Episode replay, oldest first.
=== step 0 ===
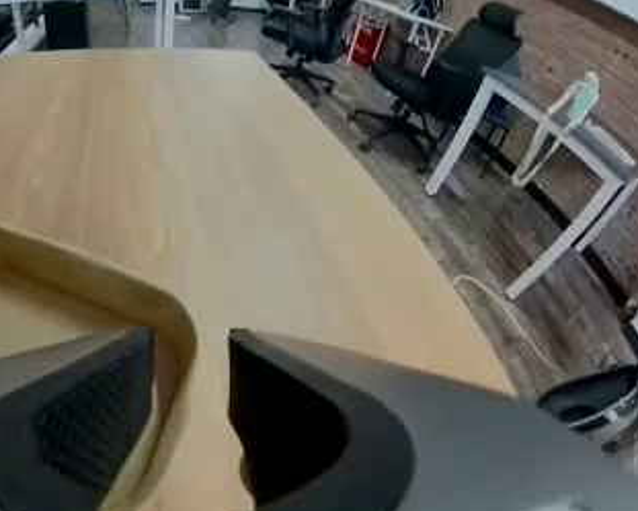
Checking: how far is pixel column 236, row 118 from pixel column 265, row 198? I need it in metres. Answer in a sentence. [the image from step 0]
I'd say 0.147 m.
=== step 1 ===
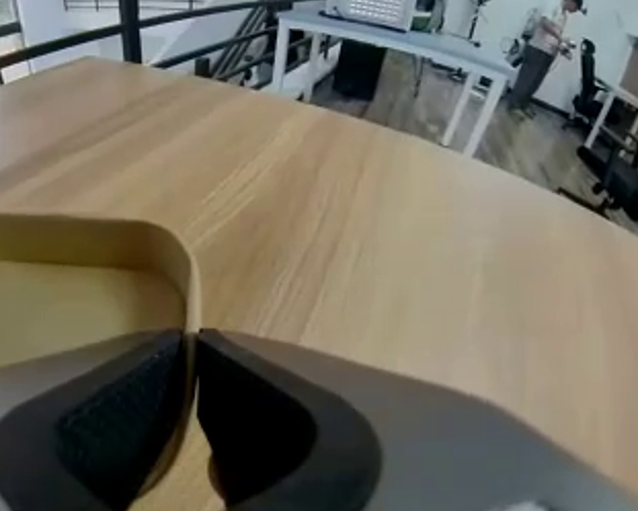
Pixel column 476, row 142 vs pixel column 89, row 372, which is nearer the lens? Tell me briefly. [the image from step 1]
Looks like pixel column 89, row 372.
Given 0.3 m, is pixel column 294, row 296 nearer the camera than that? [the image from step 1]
Yes.
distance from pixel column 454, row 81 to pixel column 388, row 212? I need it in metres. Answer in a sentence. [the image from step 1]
I'd say 4.064 m.
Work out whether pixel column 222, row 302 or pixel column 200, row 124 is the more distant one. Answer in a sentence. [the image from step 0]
It's pixel column 200, row 124.
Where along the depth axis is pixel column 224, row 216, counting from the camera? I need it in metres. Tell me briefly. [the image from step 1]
Somewhere near 0.268 m.
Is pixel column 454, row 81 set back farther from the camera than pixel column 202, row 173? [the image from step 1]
Yes.
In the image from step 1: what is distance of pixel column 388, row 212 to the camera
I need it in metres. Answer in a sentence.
It's 0.328 m away.
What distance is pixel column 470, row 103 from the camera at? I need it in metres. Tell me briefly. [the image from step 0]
1.619 m from the camera.
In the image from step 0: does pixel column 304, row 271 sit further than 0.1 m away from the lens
Yes.
